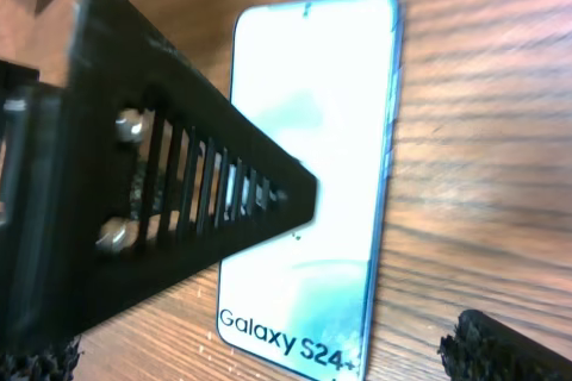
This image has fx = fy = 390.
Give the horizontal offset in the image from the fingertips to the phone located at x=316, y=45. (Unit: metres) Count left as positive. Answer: -0.019
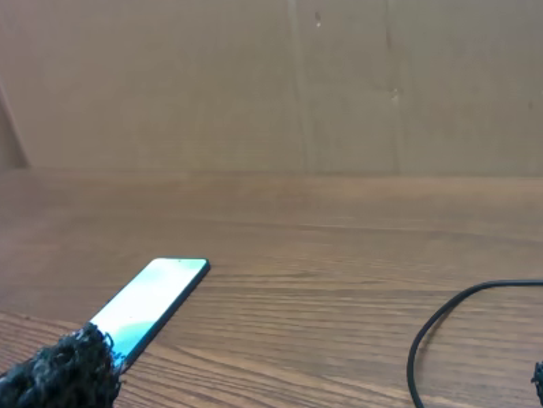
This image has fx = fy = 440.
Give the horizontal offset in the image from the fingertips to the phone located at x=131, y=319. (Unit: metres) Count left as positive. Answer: +0.194
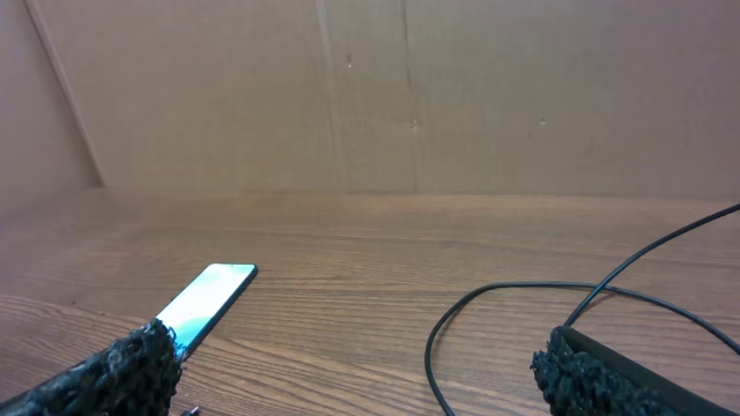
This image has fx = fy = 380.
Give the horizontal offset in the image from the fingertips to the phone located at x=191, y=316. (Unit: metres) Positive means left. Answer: +0.194
